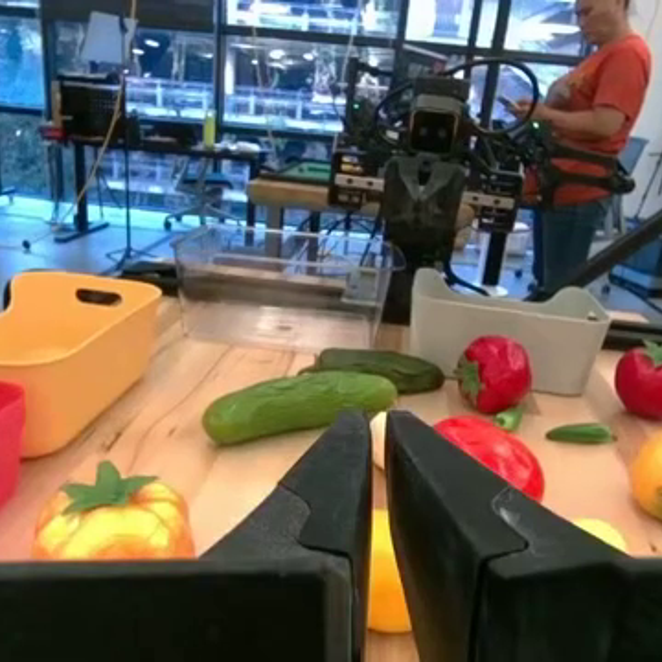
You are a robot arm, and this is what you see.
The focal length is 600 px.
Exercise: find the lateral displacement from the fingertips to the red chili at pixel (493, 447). Right by 93mm
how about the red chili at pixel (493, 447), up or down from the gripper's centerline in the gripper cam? Down
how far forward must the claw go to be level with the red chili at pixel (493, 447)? 219mm
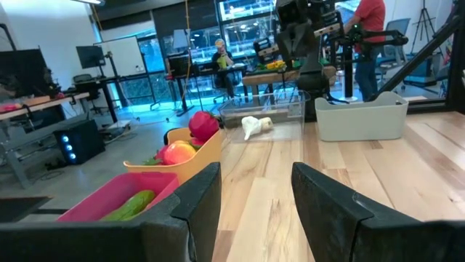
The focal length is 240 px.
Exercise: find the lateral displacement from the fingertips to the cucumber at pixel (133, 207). Left by 171mm
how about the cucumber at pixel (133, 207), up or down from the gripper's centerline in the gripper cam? Down
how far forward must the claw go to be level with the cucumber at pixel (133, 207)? 210mm
